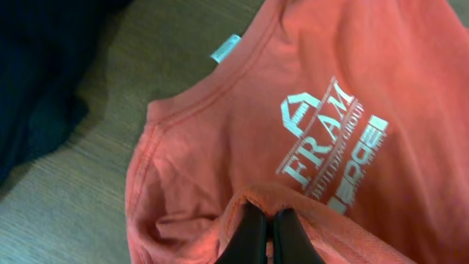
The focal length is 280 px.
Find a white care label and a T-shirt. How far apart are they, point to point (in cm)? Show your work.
White care label: pixel (225, 48), depth ≈ 25.6 cm
T-shirt: pixel (363, 106), depth ≈ 24.3 cm
Difference across the image ≈ 13.5 cm
Depth difference = 25.6 - 24.3 = 1.3 cm
Straight-line distance = sqrt(difference across the image^2 + depth difference^2) = sqrt(13.5^2 + 1.3^2) = 13.6 cm
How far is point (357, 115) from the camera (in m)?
0.24
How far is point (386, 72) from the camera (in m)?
0.25
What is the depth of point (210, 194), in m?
0.21
